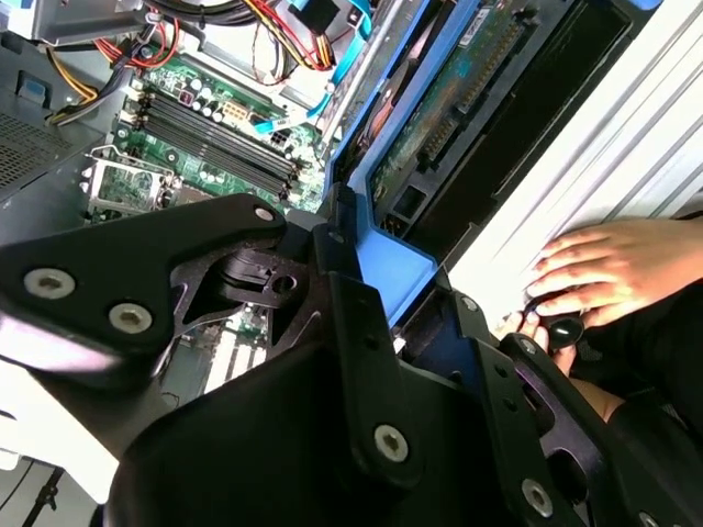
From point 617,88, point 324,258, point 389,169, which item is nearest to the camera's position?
point 324,258

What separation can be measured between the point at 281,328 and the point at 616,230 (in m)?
0.436

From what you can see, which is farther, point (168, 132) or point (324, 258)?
point (168, 132)

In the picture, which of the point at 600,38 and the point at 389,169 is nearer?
the point at 600,38

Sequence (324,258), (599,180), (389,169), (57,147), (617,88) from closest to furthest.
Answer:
(324,258), (389,169), (57,147), (617,88), (599,180)

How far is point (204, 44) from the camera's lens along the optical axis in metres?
0.346

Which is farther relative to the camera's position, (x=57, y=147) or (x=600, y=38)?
(x=57, y=147)

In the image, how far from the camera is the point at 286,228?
0.372ft

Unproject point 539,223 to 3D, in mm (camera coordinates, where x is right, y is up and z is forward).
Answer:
(198, 39, 451)

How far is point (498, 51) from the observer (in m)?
0.122

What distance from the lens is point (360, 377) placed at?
74 mm

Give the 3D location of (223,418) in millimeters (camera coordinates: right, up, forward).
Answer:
(-19, -23, 64)

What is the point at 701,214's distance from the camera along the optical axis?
455 mm

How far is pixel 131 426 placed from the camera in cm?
6.4

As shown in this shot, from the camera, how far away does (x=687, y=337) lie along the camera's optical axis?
63.8 cm

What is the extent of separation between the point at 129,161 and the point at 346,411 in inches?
14.89

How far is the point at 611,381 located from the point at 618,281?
2.128 ft

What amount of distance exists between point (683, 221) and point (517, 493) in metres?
0.491

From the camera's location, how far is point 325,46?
0.301 meters

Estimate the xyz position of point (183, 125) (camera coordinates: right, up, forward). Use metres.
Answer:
(-0.140, 0.115, 0.366)

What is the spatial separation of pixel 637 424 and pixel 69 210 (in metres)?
0.764

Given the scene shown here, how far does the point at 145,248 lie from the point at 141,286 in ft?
0.034

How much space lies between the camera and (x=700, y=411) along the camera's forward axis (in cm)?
56.3
